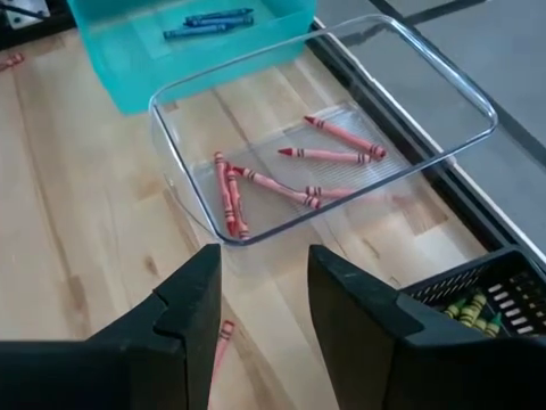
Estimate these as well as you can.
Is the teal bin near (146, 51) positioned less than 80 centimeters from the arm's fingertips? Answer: yes
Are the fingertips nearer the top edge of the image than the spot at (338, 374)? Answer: Yes.
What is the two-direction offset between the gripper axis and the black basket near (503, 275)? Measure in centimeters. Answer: Aligning the claw with the black basket near (503, 275) in the gripper frame takes 19.9 centimeters right and 9.8 centimeters down.
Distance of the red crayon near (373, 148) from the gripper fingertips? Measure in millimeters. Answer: About 306 millimeters.
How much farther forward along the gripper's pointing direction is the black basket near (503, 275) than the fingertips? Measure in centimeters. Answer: The black basket near (503, 275) is 15.3 centimeters ahead.
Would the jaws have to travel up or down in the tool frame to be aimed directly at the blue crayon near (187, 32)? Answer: To aim directly at the blue crayon near (187, 32), the end effector must shift, in its own frame, up.
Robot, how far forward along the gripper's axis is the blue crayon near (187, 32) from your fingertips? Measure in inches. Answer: Something like 16.9 inches.
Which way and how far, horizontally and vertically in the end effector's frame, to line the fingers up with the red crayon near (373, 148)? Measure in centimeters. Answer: In the gripper's frame, pointing the fingers straight at the red crayon near (373, 148) calls for a shift of 13.0 centimeters right and 2.5 centimeters down.
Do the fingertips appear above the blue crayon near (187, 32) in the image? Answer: No.
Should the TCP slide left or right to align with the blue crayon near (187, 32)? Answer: It's left for the blue crayon near (187, 32).
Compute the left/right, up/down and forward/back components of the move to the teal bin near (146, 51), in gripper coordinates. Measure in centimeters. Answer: The TCP reaches the teal bin near (146, 51) after a tool-frame translation of 12.5 centimeters left, 7.0 centimeters up and 41.0 centimeters forward.
